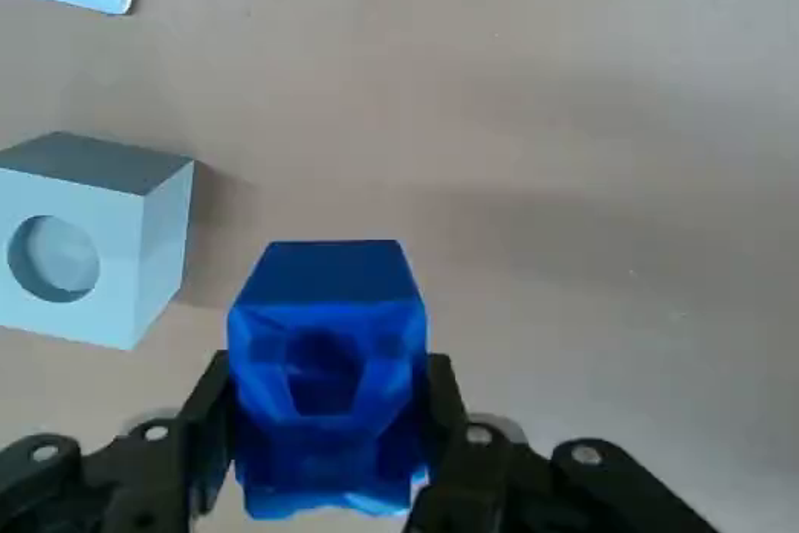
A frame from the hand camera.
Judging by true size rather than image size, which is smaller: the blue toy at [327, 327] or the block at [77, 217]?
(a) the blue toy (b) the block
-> (a)
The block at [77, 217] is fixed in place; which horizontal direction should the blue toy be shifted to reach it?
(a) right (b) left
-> (b)
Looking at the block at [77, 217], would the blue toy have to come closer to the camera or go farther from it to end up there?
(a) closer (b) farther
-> (b)
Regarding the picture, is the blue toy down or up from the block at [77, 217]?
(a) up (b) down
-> (b)
